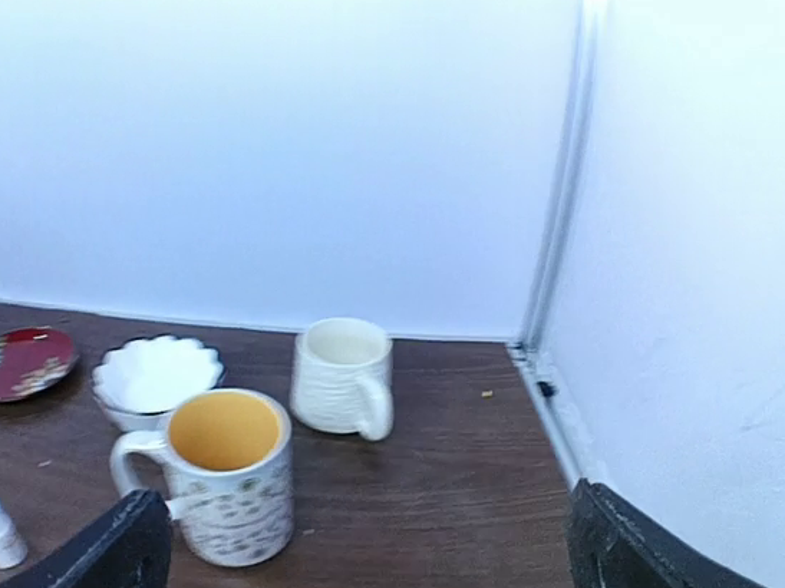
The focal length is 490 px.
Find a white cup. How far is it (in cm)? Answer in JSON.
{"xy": [343, 340], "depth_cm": 50.9}
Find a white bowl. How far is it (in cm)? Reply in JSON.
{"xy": [148, 376], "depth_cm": 49.7}
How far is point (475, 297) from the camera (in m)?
0.664
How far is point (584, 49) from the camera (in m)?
0.525
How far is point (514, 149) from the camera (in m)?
0.590
